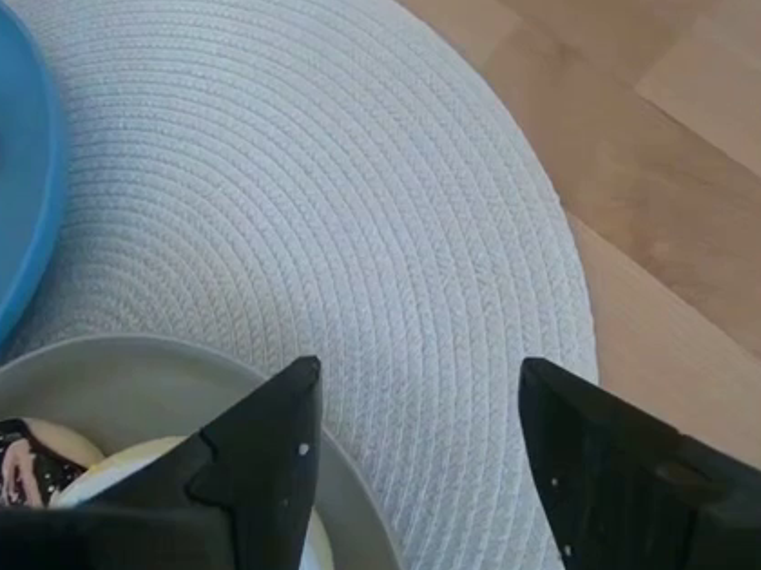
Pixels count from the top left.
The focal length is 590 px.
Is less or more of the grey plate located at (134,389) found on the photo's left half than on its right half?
More
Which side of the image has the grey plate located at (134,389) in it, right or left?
Left
